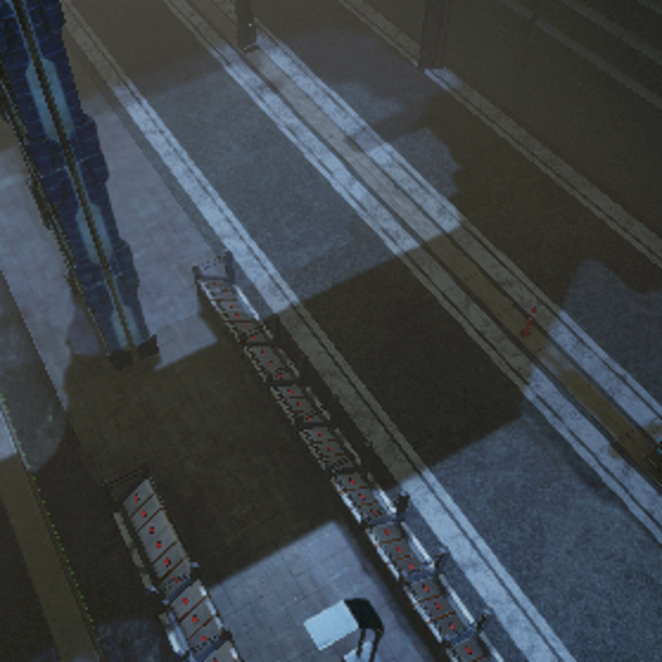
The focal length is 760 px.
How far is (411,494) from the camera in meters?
15.6

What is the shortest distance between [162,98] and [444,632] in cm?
1729

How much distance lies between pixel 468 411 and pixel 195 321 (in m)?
6.59

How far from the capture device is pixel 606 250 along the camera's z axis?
19.6m

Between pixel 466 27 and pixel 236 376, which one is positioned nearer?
pixel 236 376

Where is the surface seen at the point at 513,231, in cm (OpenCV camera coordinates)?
(448, -253, 1990)

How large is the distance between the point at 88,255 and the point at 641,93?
13.0 metres

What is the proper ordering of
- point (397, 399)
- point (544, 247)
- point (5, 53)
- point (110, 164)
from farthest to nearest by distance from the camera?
point (110, 164), point (544, 247), point (397, 399), point (5, 53)

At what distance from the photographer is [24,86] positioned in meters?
10.9

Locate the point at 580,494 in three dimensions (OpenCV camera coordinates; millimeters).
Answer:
(4788, 3222, 15715)

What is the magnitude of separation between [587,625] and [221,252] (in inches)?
453

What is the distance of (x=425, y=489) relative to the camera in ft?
51.4

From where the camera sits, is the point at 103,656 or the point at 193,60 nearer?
the point at 103,656

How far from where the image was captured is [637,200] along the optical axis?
66.0ft

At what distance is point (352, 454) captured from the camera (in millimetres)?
14779

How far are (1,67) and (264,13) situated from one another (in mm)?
16144

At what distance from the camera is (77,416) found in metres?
16.4

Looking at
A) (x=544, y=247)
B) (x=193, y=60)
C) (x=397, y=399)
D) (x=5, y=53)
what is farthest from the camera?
(x=193, y=60)

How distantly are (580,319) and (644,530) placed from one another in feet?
16.6

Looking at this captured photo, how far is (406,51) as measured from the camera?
24.5 meters

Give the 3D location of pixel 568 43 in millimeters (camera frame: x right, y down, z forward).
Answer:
(5697, -7080, 19467)

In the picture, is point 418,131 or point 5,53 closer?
point 5,53

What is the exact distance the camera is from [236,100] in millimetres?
23008
